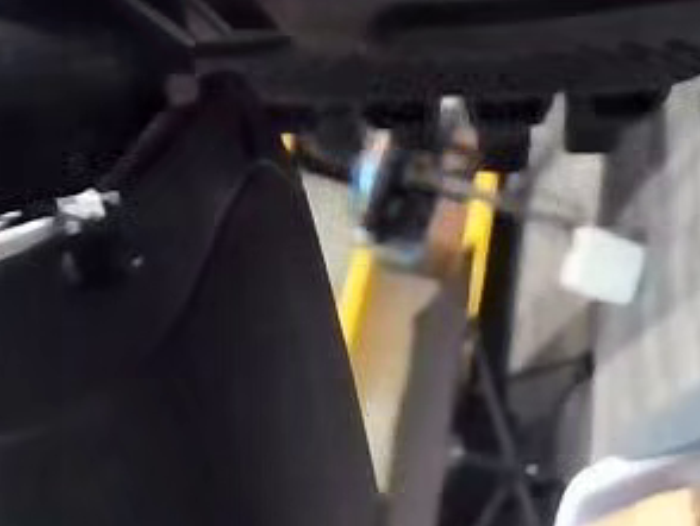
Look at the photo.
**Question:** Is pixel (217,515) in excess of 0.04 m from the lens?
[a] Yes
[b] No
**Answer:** [a]

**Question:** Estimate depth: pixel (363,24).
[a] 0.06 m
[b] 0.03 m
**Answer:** [a]

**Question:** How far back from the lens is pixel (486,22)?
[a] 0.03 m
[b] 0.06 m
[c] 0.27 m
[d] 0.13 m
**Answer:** [b]

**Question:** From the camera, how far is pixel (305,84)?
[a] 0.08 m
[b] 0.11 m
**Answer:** [a]

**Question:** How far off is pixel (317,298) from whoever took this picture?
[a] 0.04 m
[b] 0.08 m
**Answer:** [b]

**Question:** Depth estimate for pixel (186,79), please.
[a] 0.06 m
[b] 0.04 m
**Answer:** [a]

